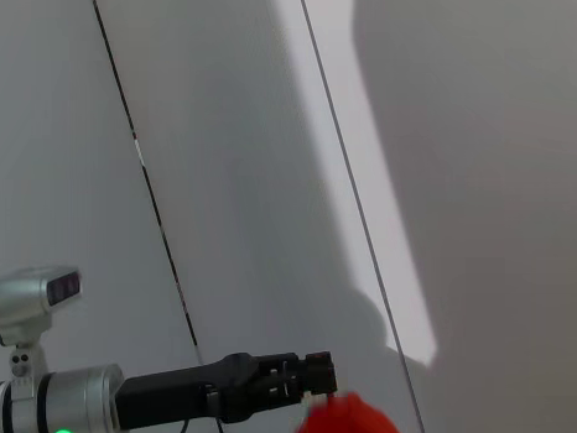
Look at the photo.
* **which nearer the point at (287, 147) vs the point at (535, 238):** The point at (535, 238).
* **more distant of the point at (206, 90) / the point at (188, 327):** The point at (188, 327).
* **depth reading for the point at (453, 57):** 58.0 cm.
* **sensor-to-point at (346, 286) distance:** 75.2 cm.
